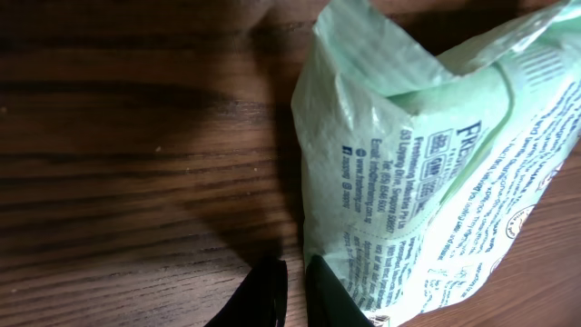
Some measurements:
Pick the nearer of the point at 398,43 and the point at 456,261.
Answer: The point at 398,43
Tell me which of the point at 455,268 and the point at 36,189 is more distant from the lens.
Answer: The point at 455,268
How far into the scene is the point at 358,152, counting from the camera, in inches?
Answer: 2.6in
Estimate the distance between the camera and the point at 144,261. (Unit: inches)
Answer: 3.1in
Tell me the distance between the camera and the point at 251,31. (Unit: inches)
Answer: 2.3in
how far the point at 456,261 from the point at 358,152
(Unit: inches)
Answer: 3.0in
